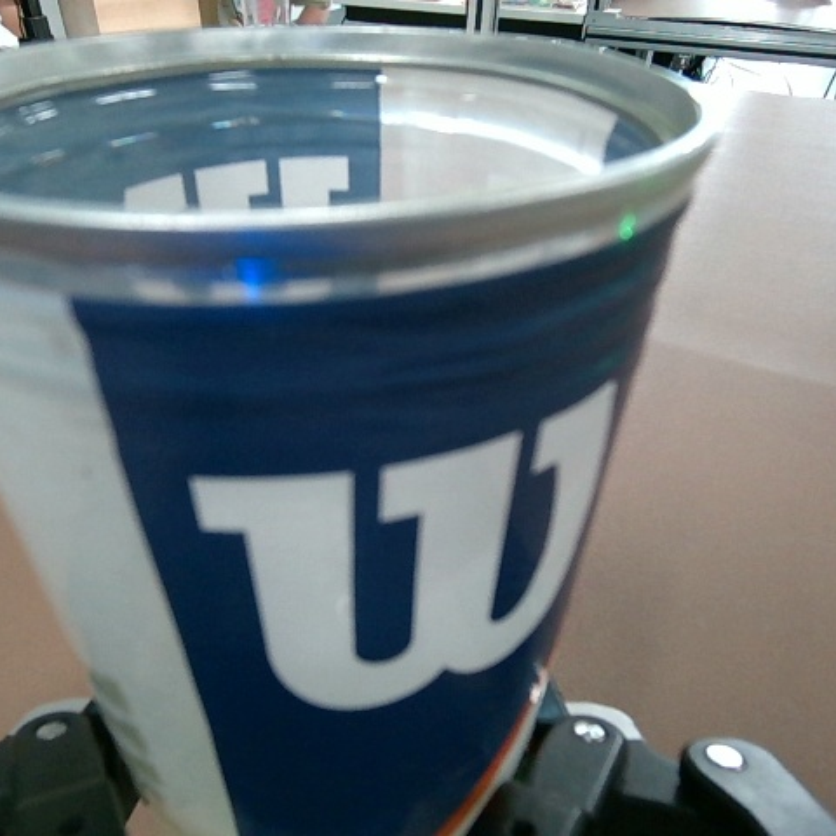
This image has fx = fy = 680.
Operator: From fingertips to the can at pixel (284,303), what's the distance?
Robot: That's about 13.1 centimeters.
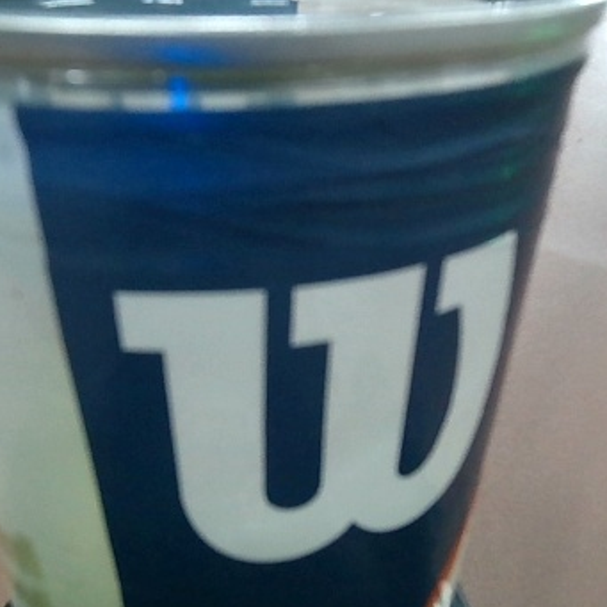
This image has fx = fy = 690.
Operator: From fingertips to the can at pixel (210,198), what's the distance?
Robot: That's about 12.9 centimeters.
